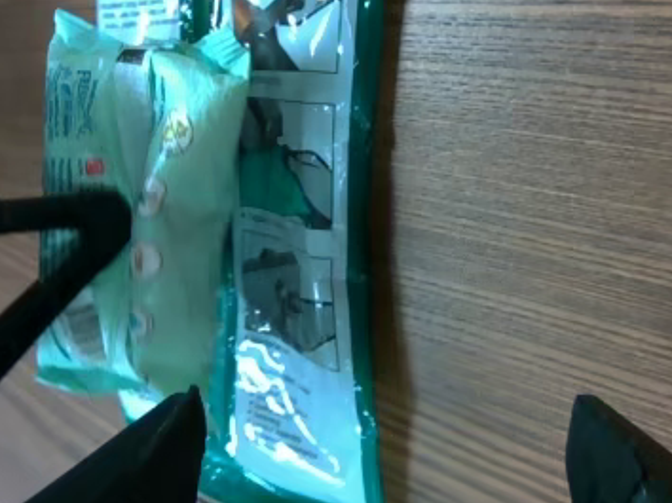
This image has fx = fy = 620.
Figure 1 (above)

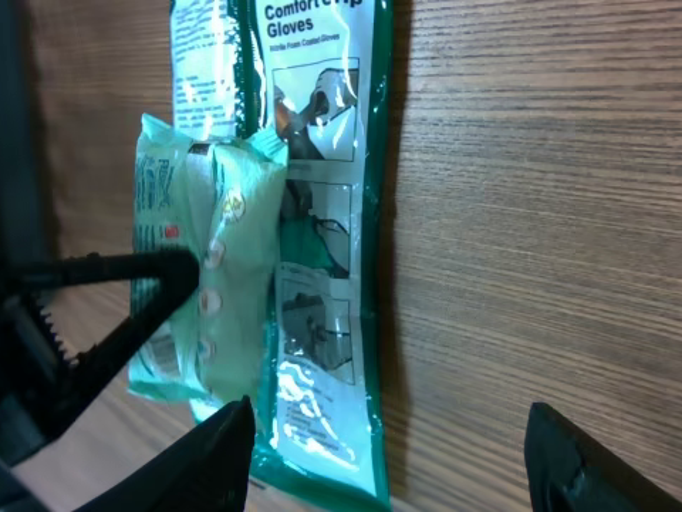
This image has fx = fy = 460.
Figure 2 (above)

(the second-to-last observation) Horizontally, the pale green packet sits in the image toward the left.
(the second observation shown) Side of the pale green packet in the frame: left.
